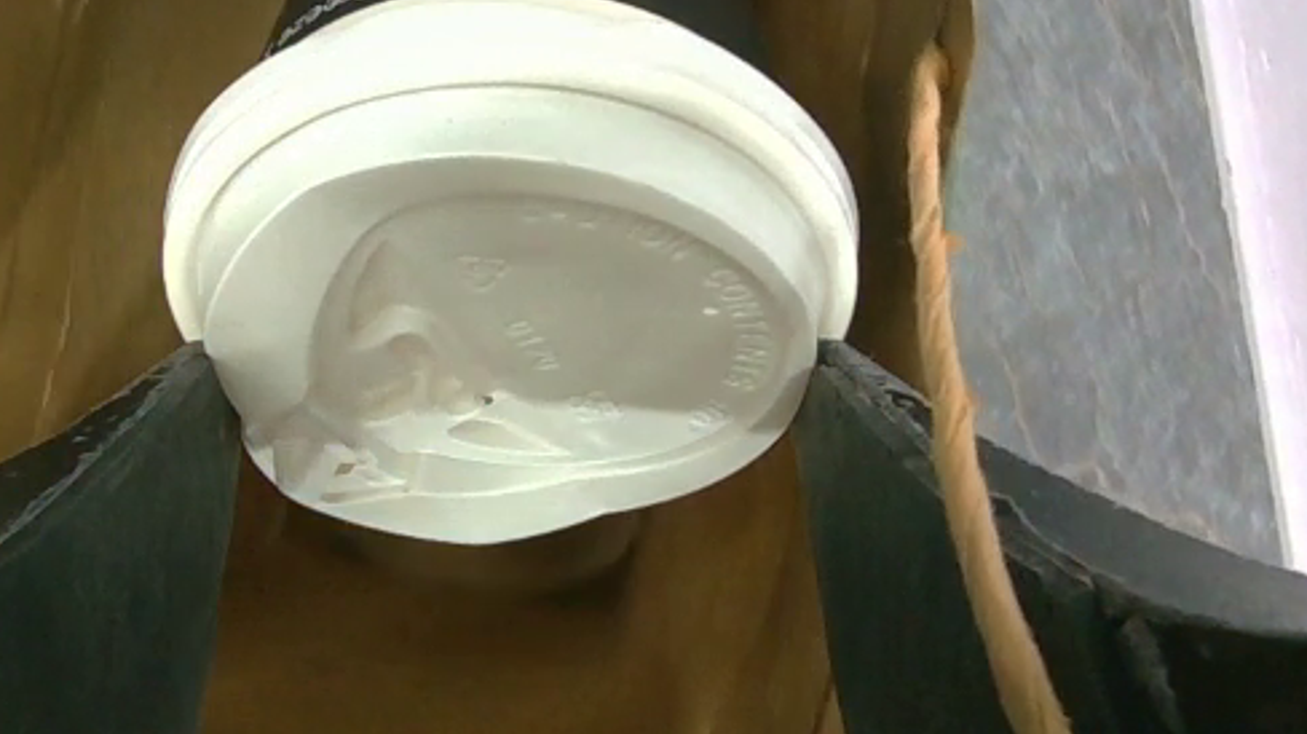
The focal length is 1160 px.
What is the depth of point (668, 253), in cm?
12.6
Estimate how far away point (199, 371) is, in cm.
13.0
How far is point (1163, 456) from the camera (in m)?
0.65
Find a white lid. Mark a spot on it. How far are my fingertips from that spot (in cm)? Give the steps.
Where the fingertips would meet: at (520, 365), depth: about 15.0 cm
White lid: at (510, 202), depth: about 12.3 cm
Forward = object depth - fingertip depth = 12.3 - 15.0 = -2.7 cm
Right of the fingertips: about -0.1 cm
Down from the fingertips: about -2.0 cm
Distance = sqrt(forward^2 + right^2 + down^2) = sqrt((-2.7)^2 + (-0.1)^2 + (-2.0)^2) = 3.4 cm
